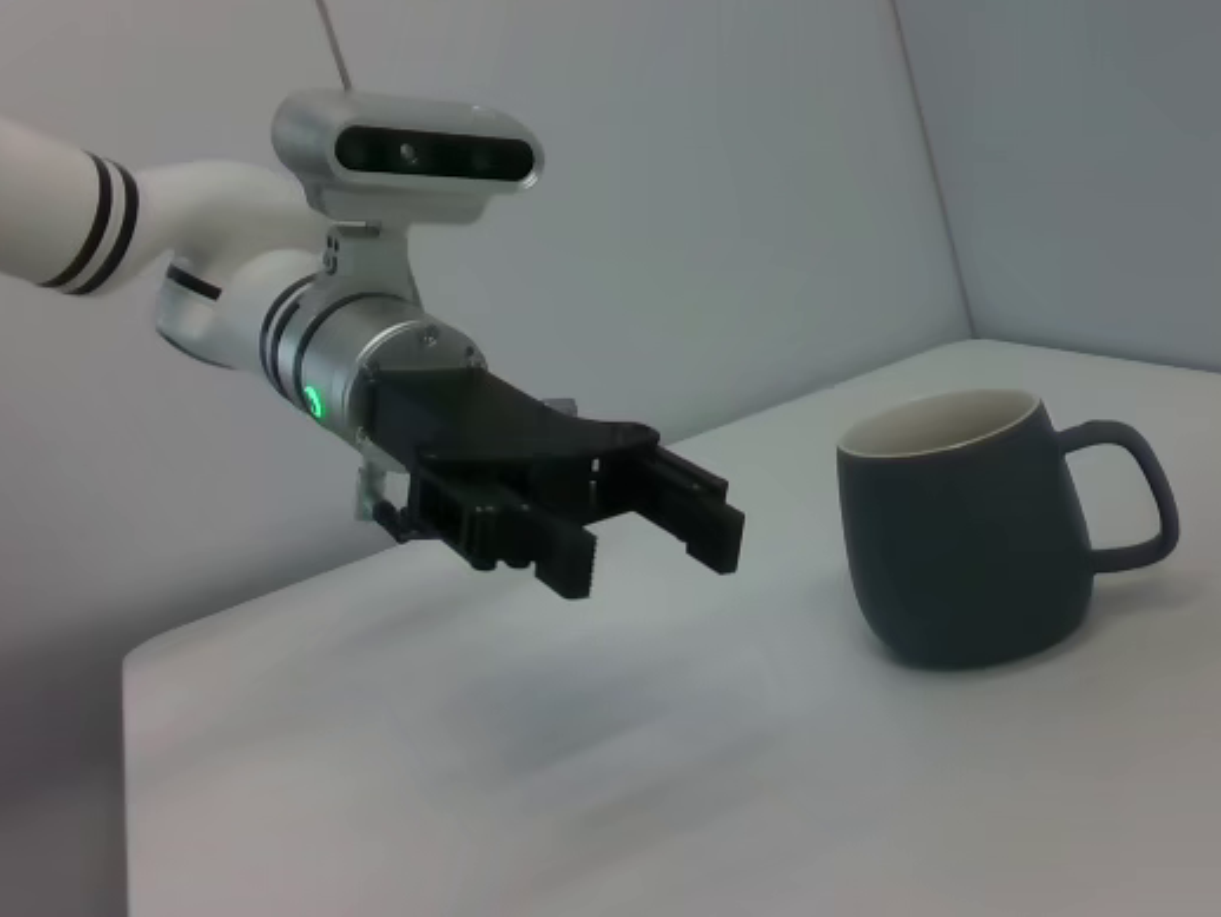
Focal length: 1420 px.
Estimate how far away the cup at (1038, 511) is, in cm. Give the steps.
Real size ≈ 13.2 cm
Endpoints: (849, 559), (1165, 480)
Size in pixels = √((1165 − 849)² + (559 − 480)²) = 326 px
Depth = focal length × real size / size in pixels = 1420 × 13.2 / 326 = 57.5 cm
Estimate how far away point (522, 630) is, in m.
0.695
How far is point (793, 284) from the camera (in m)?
0.991
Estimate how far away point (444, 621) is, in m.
0.738
